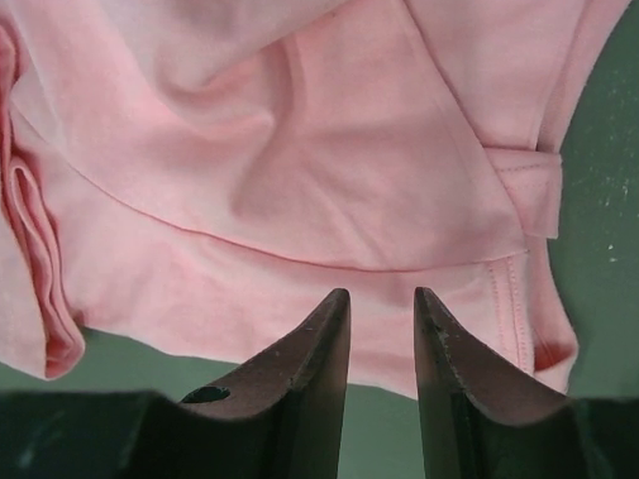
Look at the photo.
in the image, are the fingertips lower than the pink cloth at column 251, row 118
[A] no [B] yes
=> B
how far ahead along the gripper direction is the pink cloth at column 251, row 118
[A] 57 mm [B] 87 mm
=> A
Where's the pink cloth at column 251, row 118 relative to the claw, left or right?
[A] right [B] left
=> B
